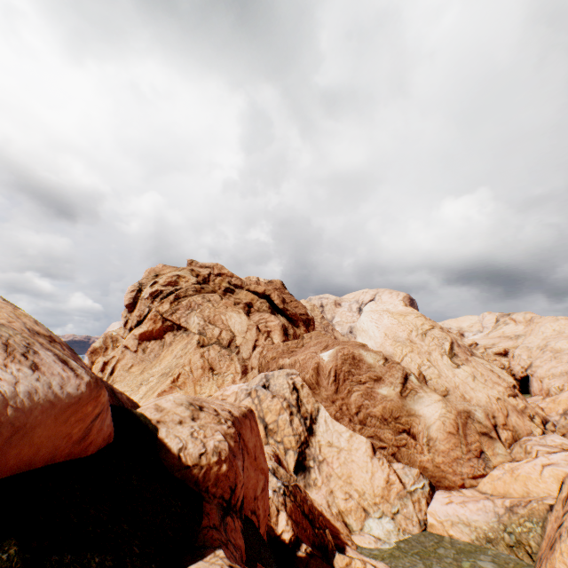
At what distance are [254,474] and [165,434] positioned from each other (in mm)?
3899

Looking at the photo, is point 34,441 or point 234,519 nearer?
point 34,441

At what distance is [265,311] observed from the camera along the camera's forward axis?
4691 centimetres

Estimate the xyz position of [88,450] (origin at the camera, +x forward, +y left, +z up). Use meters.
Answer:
(4.34, 2.99, -2.55)

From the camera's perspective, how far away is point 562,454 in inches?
836

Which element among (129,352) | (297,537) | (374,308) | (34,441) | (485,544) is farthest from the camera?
(374,308)

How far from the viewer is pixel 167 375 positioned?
33.0m

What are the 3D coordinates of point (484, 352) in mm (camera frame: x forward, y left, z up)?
(65250, -45981, -15803)

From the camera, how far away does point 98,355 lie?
5122 cm

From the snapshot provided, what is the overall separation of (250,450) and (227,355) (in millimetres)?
28246

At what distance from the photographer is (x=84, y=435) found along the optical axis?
4234 mm

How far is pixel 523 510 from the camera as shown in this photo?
1786 centimetres

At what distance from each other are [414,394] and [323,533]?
15.3 metres

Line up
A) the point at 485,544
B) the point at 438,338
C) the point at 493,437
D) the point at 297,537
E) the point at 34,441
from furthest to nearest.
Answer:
1. the point at 438,338
2. the point at 493,437
3. the point at 485,544
4. the point at 297,537
5. the point at 34,441

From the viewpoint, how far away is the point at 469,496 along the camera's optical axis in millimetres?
22328

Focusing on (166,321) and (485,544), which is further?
(166,321)

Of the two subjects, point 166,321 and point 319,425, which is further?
point 166,321

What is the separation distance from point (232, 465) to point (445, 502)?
24.1m

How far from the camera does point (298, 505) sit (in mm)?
15984

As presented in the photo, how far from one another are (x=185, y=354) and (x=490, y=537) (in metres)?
31.5

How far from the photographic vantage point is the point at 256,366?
3803 centimetres

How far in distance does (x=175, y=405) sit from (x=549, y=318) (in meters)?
85.2

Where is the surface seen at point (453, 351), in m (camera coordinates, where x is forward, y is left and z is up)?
(33.34, -19.85, -7.87)
